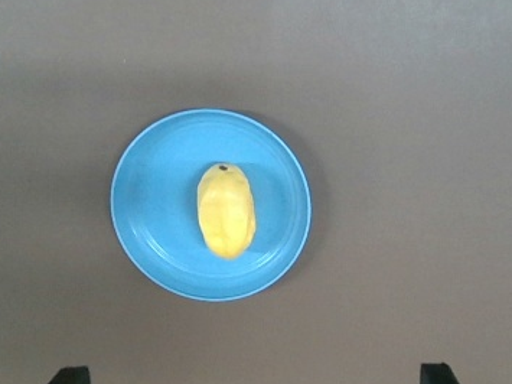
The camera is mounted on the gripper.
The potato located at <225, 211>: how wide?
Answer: ~2.0in
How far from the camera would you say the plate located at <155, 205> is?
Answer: ~22.1in
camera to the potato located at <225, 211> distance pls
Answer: ~19.6in
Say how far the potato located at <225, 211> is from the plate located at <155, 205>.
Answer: ~4.0in
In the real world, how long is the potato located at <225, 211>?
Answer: ~3.4in
